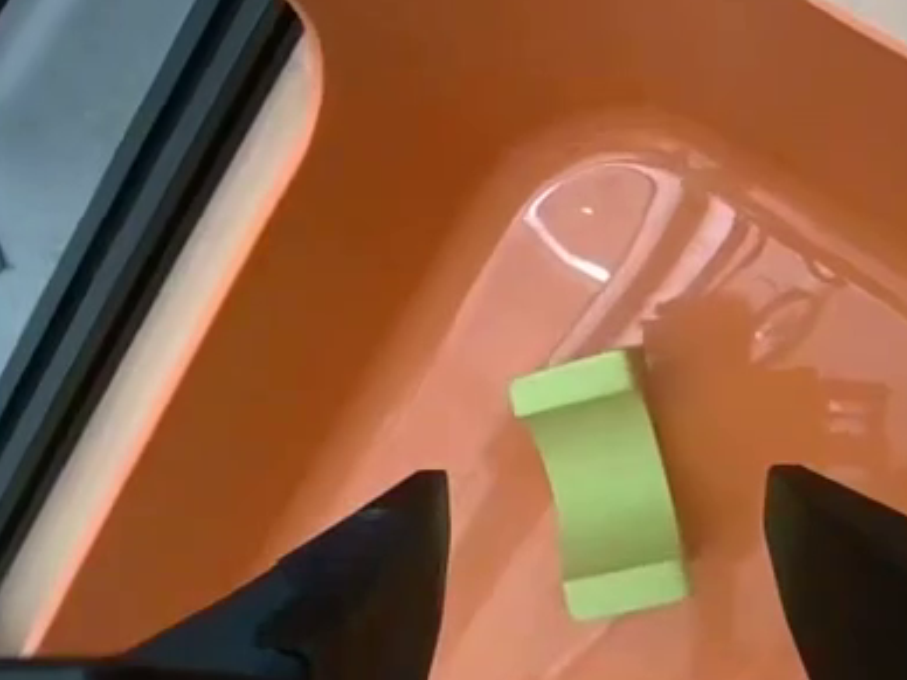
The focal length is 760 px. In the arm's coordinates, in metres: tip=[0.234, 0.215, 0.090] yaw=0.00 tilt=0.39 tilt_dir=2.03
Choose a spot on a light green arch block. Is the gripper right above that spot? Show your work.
Light green arch block: pixel (601, 482)
Going straight down, the gripper lands at: (635, 463)
Offset right in the image ~ -0.008 m
Offset up in the image ~ -0.005 m
Image right, in the arm's axes = (cos(yaw), sin(yaw)) = (cos(0.00), sin(0.00)) = (1.000, 0.000)
Image up, in the arm's axes = (-sin(yaw), cos(yaw)) = (0.000, 1.000)
Move = offset right * image right + offset up * image up = -0.008 * (1.000, 0.000) + (-0.005) * (0.000, 1.000) = (-0.008, -0.005) m
Goal = tip + move = (0.234, 0.215) + (-0.008, -0.005) = (0.226, 0.210) m
Distance to move = sqrt((-0.008)**2 + (-0.005)**2) = 0.009 m
Lined up (within 0.02 m)? 0.009 < 0.02, so yes
